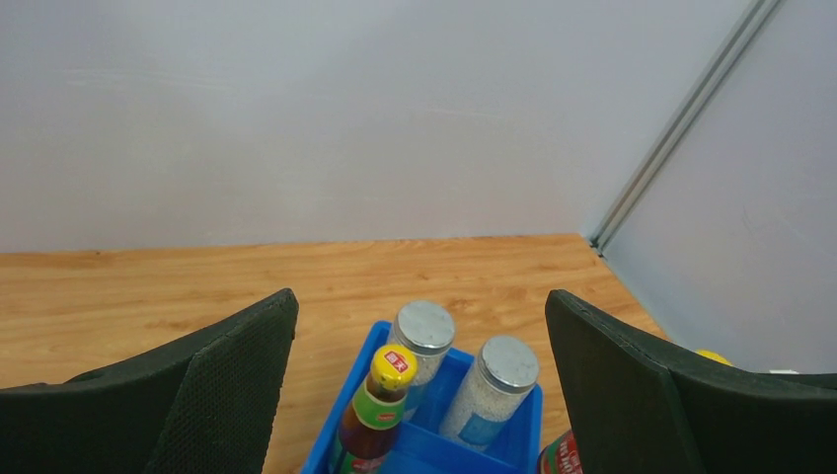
Prompt: Where along the depth axis is the blue divided tray, counting from the camera? Reply in plain English.
Response: By my estimate, the blue divided tray is 438 mm from the camera.

Prompt: What's the grey-lidded jar at (500,377)'s width? Reply in plain English.
Response: The span of the grey-lidded jar at (500,377) from edge to edge is 53 mm.

Prompt: what depth is the bottle at (367,430) at
Reply in plain English.
Response: Along the camera's viewing axis, the bottle at (367,430) is 333 mm out.

Prompt: Can you tell how far the grey-lidded jar at (500,377) is from the camera? Reply in plain English.
Response: The distance from the camera to the grey-lidded jar at (500,377) is 374 mm.

